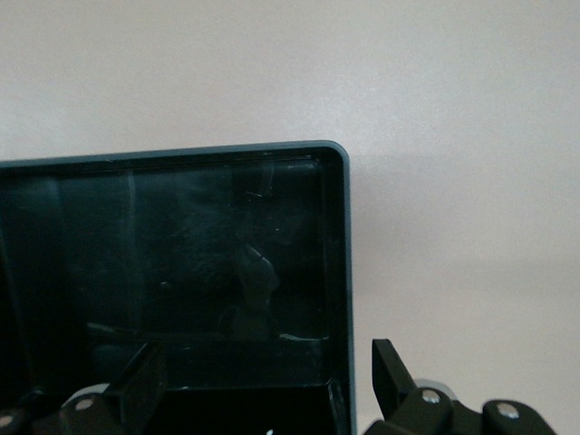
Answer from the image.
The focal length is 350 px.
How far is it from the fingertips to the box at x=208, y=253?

6.8 inches

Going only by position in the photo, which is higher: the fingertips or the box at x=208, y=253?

the box at x=208, y=253

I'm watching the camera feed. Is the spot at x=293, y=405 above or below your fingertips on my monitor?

below

